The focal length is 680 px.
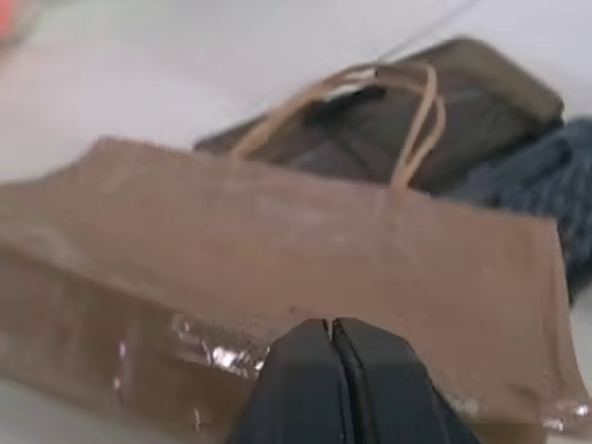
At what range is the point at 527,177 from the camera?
32.2 cm

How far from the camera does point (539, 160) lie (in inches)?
13.07

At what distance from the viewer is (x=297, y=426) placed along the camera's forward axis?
0.066 meters

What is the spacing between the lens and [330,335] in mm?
87

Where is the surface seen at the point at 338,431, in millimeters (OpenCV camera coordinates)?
(4, 21, 66)

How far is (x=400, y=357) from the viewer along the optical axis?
7.6 centimetres

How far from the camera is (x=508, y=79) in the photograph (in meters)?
0.385

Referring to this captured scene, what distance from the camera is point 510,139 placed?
34.9cm

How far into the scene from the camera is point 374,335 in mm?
84

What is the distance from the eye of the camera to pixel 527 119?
362mm
